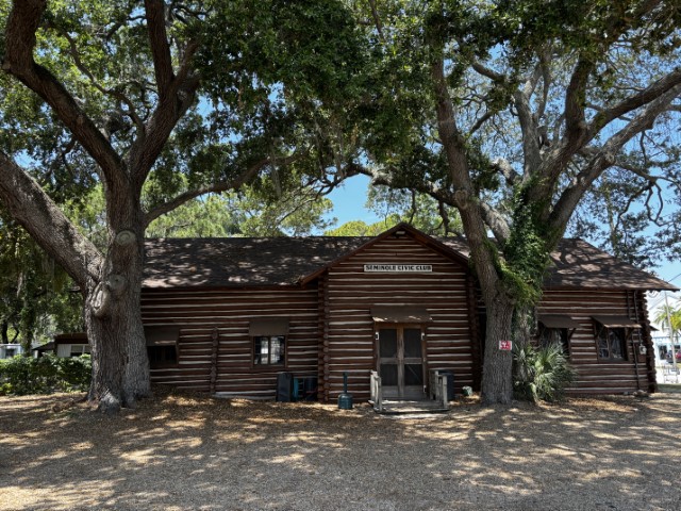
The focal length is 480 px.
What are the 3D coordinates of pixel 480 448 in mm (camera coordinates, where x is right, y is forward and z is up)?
(2490, 8531, -3437)

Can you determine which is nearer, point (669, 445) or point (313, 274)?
point (669, 445)

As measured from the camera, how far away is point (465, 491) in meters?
6.21

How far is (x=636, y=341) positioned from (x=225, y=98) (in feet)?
49.4

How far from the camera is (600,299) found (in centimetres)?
1614

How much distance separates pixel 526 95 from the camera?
16219 mm

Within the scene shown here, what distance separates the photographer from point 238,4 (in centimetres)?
974

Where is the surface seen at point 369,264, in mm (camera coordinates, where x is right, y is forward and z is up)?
(897, 14695, -277)

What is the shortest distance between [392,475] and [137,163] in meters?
10.1

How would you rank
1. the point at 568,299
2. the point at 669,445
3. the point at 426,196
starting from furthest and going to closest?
the point at 426,196, the point at 568,299, the point at 669,445

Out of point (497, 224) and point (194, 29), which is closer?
point (194, 29)

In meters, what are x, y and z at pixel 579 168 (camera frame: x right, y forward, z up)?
(8.83, 17.72, 3.21)

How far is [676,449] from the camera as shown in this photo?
27.5 feet

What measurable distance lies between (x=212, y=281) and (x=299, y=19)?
319 inches

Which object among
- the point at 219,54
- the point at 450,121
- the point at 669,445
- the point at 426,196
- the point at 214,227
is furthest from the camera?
the point at 214,227

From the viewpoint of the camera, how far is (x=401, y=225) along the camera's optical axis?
47.8 ft

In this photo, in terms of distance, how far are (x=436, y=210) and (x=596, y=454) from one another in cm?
1787

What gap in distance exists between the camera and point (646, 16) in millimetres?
10656

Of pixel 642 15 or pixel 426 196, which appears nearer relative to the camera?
pixel 642 15

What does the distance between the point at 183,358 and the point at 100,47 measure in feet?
30.8

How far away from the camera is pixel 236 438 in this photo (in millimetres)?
9359

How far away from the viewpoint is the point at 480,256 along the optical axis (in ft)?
42.9

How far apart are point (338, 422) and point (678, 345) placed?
5008 cm
